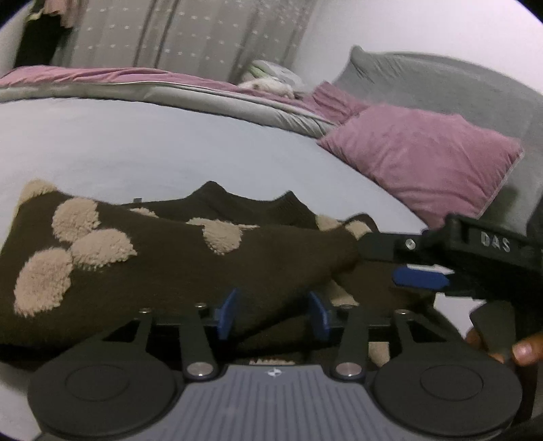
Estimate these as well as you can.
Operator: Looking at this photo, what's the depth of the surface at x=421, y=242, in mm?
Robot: 134 millimeters.
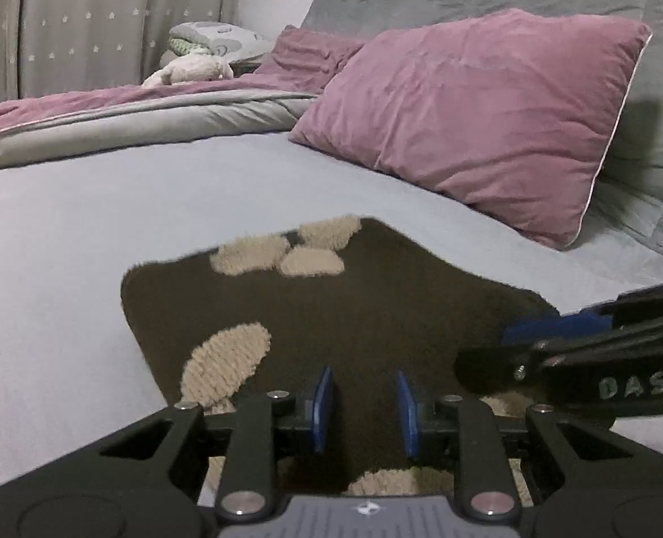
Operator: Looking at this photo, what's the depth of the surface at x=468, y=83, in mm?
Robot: 567 millimeters.
